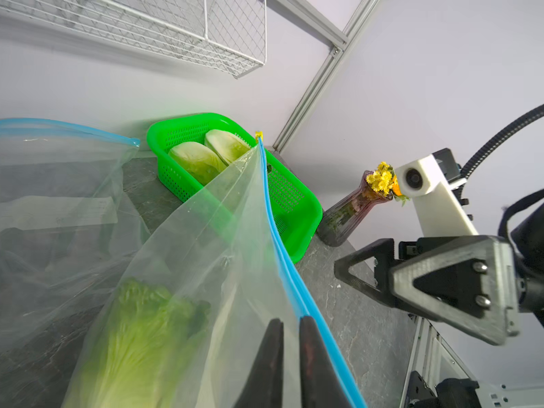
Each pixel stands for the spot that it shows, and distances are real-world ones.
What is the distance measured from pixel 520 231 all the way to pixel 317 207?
0.420 m

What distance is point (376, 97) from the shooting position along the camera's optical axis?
669 mm

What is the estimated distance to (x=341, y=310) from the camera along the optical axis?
541mm

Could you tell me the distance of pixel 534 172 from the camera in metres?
0.491

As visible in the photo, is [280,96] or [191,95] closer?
[191,95]

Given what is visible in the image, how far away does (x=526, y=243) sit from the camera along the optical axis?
0.560ft

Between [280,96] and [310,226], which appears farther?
[280,96]

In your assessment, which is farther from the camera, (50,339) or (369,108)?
(369,108)

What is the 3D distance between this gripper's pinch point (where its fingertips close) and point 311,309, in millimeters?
15

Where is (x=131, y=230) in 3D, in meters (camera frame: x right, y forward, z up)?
(-0.240, 0.413, -0.041)

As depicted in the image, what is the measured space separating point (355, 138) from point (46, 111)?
72.4 cm

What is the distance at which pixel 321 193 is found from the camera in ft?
2.742

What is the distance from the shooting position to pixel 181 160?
467 mm

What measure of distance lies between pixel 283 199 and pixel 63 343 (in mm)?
462

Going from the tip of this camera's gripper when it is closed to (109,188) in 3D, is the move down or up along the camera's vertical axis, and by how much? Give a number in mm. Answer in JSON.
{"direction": "up", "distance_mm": 76}

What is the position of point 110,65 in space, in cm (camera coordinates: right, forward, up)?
(-27.1, 40.4, 22.1)

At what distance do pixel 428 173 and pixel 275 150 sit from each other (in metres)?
0.756

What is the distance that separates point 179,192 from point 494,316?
47.7 centimetres

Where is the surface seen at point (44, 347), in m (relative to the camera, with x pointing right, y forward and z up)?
(-0.257, 0.281, -0.153)

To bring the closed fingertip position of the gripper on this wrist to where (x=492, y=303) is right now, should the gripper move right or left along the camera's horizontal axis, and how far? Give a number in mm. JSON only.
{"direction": "right", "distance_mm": 124}

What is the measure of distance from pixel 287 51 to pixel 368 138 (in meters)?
0.337

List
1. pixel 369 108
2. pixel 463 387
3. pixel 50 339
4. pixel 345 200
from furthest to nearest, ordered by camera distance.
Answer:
pixel 369 108, pixel 345 200, pixel 463 387, pixel 50 339

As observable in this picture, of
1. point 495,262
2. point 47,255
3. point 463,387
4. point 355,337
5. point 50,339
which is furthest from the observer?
point 355,337

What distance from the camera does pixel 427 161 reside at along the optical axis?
183 millimetres

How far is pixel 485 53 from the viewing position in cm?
50.5

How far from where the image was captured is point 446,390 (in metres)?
0.396

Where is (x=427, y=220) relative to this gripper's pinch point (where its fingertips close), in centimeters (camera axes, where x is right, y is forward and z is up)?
(13.6, 10.6, 3.5)
